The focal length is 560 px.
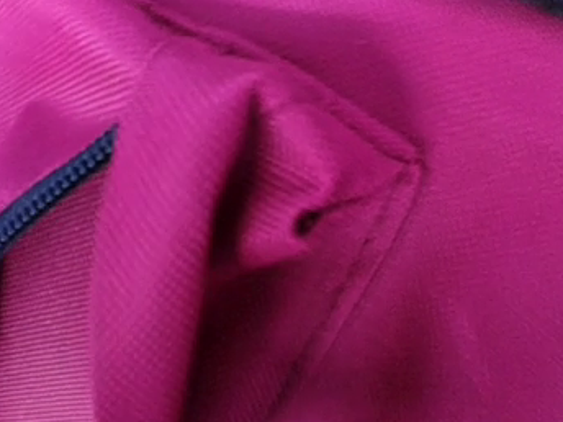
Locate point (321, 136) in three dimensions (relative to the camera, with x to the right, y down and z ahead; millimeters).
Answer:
(5, -9, 66)

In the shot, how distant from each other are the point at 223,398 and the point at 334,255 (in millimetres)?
31

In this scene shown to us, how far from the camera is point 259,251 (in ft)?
0.236

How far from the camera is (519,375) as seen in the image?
8.0 centimetres

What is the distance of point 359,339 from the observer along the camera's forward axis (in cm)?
8.9

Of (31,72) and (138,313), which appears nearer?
(138,313)

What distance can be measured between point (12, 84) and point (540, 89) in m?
0.088

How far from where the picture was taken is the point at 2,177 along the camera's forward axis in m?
0.092

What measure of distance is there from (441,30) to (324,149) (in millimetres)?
33

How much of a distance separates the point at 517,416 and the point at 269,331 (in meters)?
0.043

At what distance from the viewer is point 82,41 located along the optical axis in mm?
79

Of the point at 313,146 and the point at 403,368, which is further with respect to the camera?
the point at 403,368

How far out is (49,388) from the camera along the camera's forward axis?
98 millimetres

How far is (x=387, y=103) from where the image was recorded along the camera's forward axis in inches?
3.32

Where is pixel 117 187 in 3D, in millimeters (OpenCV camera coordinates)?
(-20, -3, 66)

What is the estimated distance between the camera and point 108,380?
0.068 m

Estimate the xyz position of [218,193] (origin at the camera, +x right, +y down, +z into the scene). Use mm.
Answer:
(-8, -2, 68)

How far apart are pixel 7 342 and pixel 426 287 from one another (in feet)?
0.258

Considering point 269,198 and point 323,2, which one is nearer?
point 269,198

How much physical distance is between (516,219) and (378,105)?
1.05 inches

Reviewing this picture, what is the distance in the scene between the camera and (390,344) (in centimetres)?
8.8
